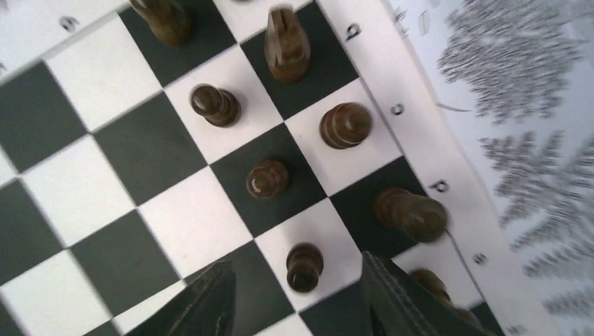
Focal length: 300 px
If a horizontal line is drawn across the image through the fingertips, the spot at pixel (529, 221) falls above it.
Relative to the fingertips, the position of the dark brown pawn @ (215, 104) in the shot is higher.
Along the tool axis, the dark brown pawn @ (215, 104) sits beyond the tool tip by 0.029 m.
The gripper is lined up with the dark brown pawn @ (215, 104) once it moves 0.031 m left and 0.048 m up.
